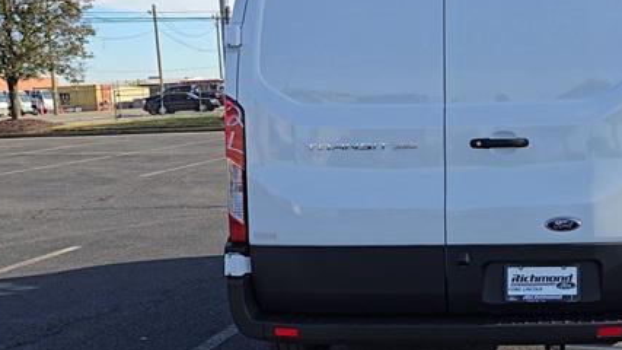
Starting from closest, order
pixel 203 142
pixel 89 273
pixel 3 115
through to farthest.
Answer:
pixel 89 273, pixel 203 142, pixel 3 115

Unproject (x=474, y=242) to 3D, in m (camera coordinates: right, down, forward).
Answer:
(0.71, 0.29, 3.72)

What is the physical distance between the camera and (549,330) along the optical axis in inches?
143

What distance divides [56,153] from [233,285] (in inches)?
853

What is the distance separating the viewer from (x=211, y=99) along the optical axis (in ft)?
168

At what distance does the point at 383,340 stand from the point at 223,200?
29.0 ft

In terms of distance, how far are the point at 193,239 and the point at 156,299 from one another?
8.32ft

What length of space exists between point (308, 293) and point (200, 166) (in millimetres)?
14073

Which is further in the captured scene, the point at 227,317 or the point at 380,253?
the point at 227,317

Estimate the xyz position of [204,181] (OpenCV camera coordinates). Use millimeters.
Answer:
(-1837, 116, 15038)

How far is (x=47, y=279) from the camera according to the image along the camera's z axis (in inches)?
309

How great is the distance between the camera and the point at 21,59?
36741 millimetres

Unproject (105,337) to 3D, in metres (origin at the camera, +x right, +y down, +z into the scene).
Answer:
(-1.38, 1.09, 5.85)

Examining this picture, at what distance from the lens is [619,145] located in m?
3.59

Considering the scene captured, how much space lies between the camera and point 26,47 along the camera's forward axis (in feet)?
121

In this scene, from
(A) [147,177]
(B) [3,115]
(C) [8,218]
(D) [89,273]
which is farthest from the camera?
(B) [3,115]

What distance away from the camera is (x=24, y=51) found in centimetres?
3678

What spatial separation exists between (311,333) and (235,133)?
0.96 meters

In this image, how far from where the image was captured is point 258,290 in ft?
13.0

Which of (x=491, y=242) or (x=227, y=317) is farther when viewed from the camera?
(x=227, y=317)

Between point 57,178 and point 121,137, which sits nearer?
point 57,178

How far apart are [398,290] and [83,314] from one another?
3.44m

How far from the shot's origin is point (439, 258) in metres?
3.76
